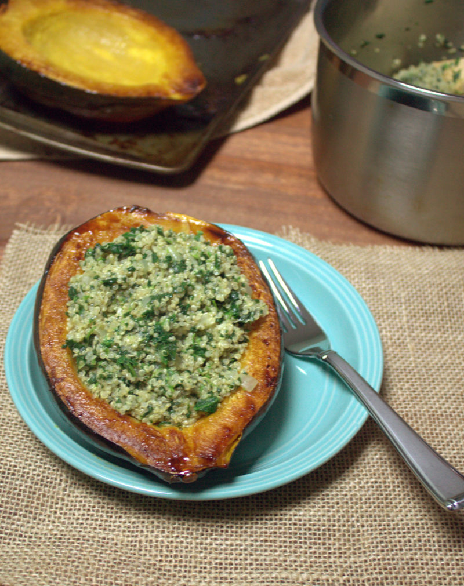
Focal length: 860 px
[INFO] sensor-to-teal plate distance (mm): 431
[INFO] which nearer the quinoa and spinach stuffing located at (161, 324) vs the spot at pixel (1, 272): quinoa and spinach stuffing located at (161, 324)
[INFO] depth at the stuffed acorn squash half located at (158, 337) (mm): 395
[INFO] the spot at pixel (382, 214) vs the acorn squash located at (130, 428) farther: spot at pixel (382, 214)
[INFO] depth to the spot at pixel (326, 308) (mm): 481
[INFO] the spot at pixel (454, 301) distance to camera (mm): 521
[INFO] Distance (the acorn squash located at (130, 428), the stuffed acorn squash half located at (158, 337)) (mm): 43
